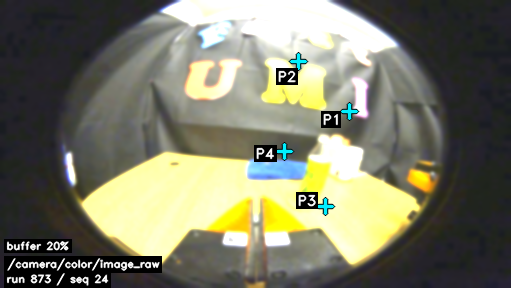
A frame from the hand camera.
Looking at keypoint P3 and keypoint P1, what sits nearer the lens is keypoint P3.
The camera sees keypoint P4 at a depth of 0.627 m.
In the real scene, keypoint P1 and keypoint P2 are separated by 0.444 m, point to point.
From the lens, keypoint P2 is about 0.552 m away.
